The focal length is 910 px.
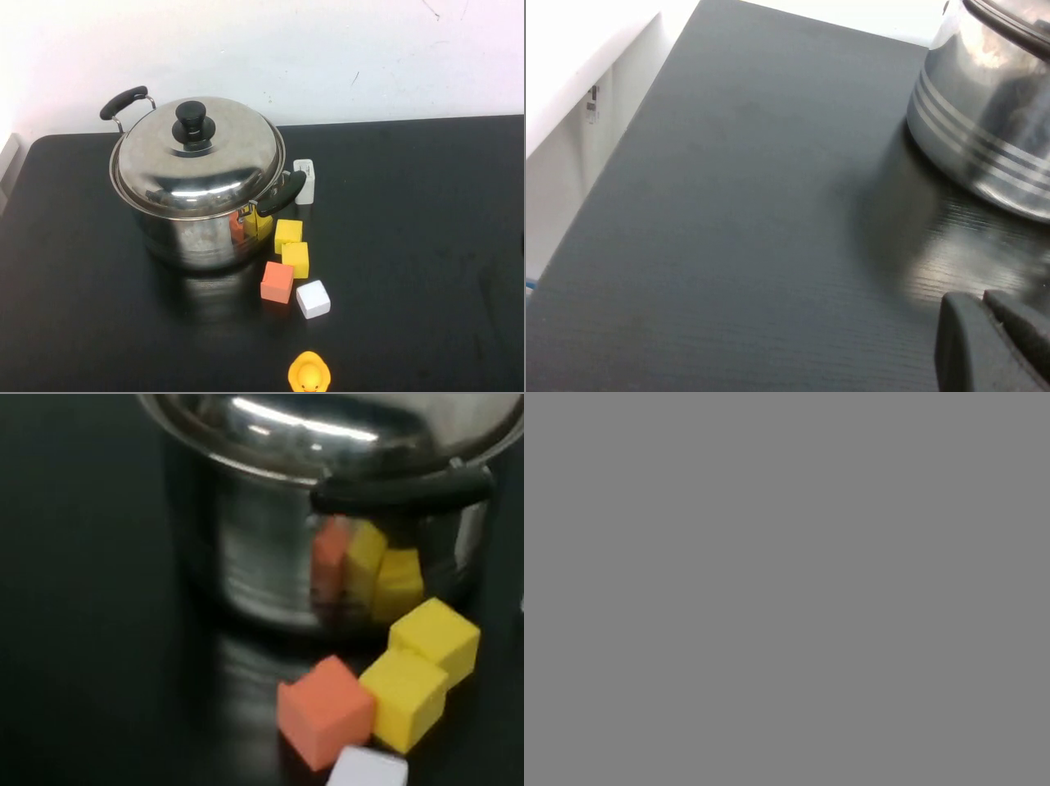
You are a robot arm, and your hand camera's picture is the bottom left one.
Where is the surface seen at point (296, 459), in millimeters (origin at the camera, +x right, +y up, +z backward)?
(16, 62, -434)

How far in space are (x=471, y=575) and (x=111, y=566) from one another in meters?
0.217

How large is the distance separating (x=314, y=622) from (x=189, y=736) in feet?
0.303

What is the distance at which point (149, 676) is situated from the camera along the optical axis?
50.4 cm

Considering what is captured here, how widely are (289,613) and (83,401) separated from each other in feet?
0.874

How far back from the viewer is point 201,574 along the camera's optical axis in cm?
52.9

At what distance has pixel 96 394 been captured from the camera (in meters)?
0.681

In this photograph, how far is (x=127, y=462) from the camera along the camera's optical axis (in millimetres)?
628

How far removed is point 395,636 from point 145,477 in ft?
0.733

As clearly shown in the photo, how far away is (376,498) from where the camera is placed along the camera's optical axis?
42.7 cm

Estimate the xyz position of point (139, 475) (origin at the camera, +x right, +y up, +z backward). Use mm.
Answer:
(-82, 78, -620)

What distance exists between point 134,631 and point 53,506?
0.121m

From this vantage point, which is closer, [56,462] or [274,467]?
[274,467]

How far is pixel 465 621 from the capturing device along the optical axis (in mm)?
494

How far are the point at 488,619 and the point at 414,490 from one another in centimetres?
14.1

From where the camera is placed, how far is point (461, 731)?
48.4 cm

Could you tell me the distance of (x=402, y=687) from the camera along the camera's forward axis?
0.461 m

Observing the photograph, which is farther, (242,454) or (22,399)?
(22,399)

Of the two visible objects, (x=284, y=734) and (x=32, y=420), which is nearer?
(x=284, y=734)

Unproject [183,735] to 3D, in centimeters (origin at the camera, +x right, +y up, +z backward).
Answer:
(-4.0, -7.5, -47.9)

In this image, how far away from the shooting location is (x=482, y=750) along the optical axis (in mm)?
476
